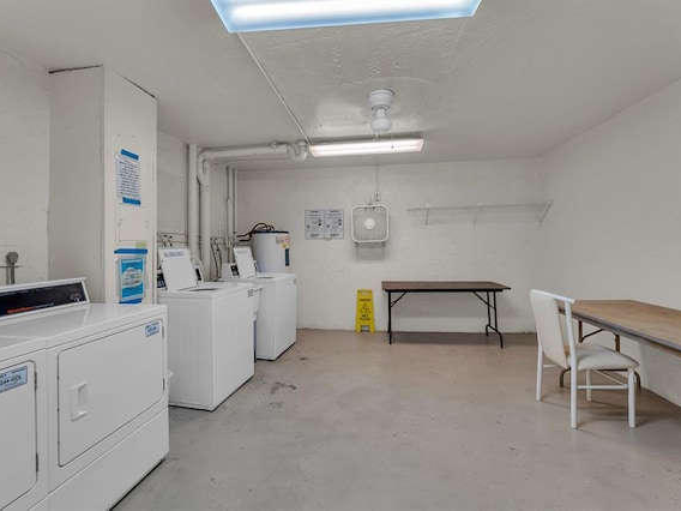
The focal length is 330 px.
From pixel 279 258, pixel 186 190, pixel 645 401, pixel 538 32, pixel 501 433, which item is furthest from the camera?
pixel 279 258

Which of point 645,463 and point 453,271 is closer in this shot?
point 645,463

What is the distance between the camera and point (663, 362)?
2670 millimetres

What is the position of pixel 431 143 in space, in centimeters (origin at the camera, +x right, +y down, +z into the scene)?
(102, -127, 377)

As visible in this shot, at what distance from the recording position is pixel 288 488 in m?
1.68

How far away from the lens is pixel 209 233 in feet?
12.5

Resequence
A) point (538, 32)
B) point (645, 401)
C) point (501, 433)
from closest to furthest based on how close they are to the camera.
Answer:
1. point (538, 32)
2. point (501, 433)
3. point (645, 401)

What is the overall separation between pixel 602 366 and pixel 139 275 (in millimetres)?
3229

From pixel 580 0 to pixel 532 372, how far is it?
2941 mm

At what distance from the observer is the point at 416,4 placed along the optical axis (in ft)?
4.83

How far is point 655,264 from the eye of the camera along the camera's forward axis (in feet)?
8.90

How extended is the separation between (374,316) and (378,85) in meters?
3.18

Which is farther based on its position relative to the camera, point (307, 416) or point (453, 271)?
point (453, 271)

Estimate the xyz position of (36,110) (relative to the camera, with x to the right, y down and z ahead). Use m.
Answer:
(-1.92, -0.91, 2.05)

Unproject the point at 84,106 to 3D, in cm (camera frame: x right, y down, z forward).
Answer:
(-163, -95, 208)

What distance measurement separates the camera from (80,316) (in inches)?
64.4

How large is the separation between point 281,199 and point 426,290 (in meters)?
2.46

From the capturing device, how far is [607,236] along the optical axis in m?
3.23

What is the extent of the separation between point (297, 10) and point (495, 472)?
2524 millimetres

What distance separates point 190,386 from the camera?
2506mm

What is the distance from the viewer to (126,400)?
1590 mm

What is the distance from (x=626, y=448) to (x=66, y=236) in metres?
3.71
